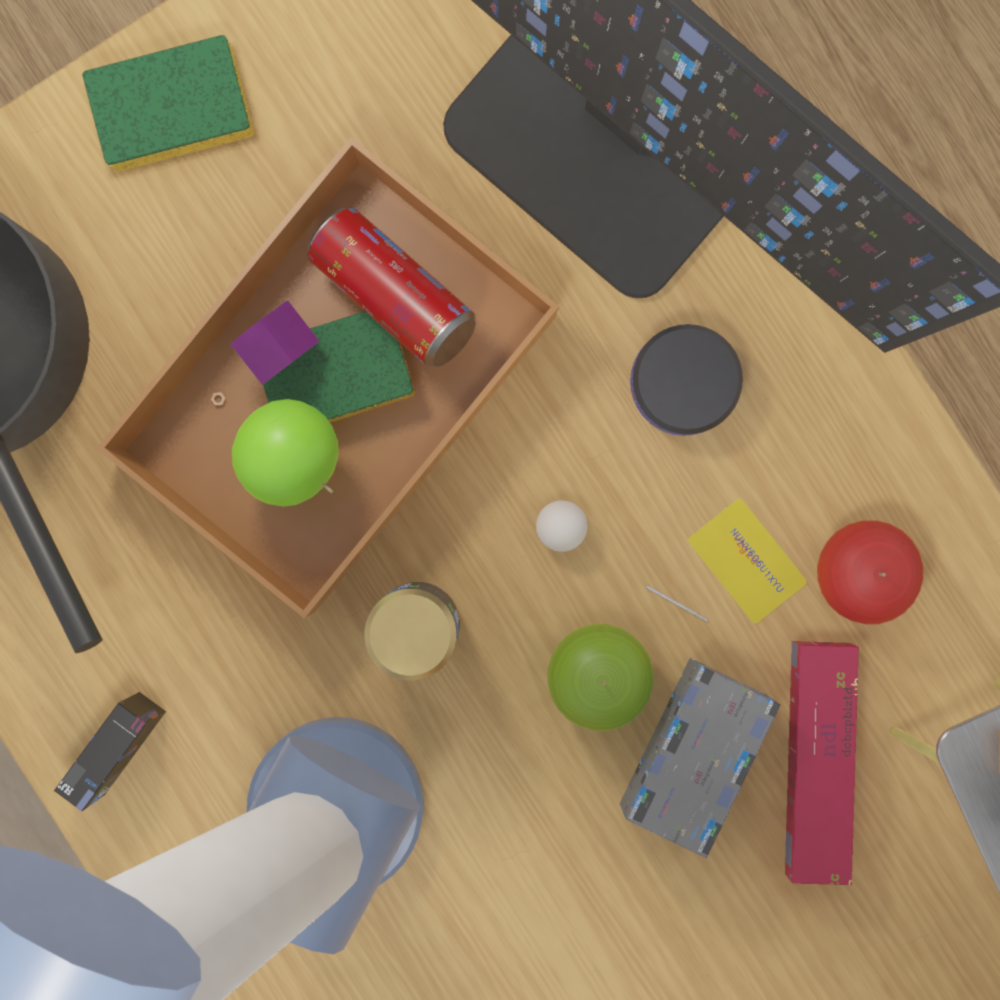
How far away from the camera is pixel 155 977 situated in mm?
621

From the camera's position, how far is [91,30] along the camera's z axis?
196.2 cm

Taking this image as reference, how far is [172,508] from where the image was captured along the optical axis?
127.5cm

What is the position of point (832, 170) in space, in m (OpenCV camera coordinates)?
(0.190, -0.189, 0.981)

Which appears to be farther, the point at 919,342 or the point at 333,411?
the point at 919,342

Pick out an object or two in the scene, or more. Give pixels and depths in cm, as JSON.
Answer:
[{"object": "can", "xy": [412, 631], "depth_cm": 122.8}]

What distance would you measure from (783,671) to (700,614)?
0.079 meters

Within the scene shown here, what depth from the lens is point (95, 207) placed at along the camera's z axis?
4.433ft

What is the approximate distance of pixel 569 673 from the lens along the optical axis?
1.282 meters

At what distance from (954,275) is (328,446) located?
1.579ft

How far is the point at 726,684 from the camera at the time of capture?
128.0 cm

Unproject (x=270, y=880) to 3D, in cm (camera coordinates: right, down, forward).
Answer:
(-12.2, 20.2, 91.0)

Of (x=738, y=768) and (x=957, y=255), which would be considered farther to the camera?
(x=738, y=768)

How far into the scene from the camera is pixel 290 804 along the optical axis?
3.558 ft

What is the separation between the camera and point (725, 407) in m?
1.316

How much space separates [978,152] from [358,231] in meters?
0.968

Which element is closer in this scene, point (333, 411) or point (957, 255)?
point (957, 255)

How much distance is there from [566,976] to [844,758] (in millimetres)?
278
